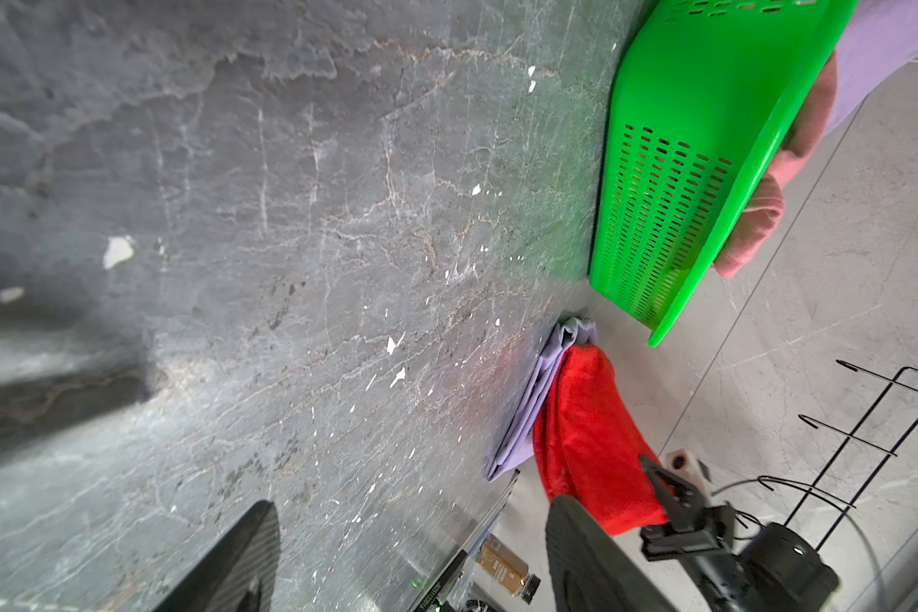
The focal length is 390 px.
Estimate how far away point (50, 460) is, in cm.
8.2
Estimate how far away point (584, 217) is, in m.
0.35
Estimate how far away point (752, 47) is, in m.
0.20
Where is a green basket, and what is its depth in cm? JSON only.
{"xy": [738, 36], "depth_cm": 20.8}
